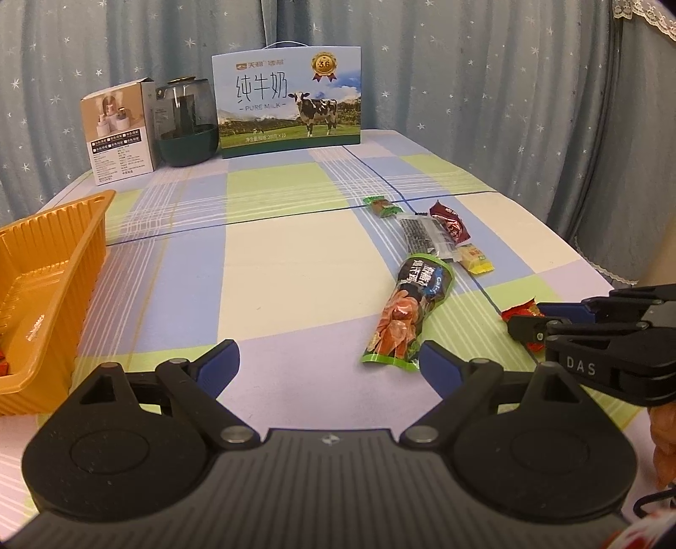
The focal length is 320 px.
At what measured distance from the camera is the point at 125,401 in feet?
0.211

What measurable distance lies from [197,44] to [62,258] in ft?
2.079

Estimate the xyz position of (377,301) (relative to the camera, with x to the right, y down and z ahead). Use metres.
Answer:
(0.037, 0.026, 0.243)

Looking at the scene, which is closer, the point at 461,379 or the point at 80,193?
the point at 461,379

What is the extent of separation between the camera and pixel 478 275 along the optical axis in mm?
265

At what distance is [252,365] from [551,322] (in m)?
0.190

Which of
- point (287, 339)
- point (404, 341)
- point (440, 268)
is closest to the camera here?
point (404, 341)

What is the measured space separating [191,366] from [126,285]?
0.218m

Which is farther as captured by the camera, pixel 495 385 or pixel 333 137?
pixel 333 137

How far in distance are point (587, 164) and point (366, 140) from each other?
998mm

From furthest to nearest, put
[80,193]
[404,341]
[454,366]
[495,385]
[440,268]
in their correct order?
[80,193] → [440,268] → [404,341] → [454,366] → [495,385]

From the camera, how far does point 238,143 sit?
53.0 cm

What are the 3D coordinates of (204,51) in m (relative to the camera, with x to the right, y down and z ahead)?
(-0.310, -0.533, 0.601)

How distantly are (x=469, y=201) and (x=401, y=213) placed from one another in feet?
0.365

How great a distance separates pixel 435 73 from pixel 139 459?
36.44 inches

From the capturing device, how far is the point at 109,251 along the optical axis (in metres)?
0.300

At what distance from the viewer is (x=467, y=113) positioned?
0.839 metres

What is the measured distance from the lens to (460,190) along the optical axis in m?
0.413

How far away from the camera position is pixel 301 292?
25.2 cm

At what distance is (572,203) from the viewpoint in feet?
3.293

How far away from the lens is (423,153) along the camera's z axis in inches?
21.61

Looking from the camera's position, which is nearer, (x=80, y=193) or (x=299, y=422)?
(x=299, y=422)

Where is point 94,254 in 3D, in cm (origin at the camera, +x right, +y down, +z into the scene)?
(-22.7, -1.2, 24.3)
